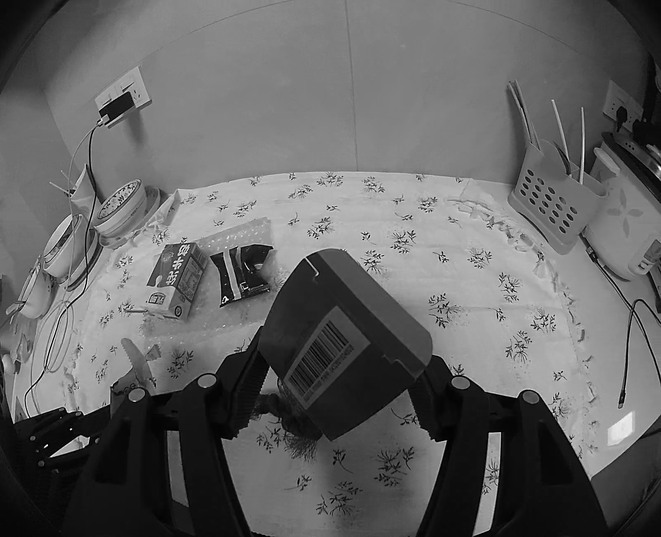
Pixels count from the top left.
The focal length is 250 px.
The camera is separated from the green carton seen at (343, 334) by 70 mm.
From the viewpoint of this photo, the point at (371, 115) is 361 mm away.
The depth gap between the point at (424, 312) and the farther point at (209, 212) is 155 mm.
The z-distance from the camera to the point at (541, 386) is 202 mm.
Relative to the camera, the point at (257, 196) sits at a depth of 446 mm.
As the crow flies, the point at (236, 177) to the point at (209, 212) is 97 mm.
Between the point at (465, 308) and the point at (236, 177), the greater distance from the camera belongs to the point at (236, 177).
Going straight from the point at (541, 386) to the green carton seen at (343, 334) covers 296 mm.
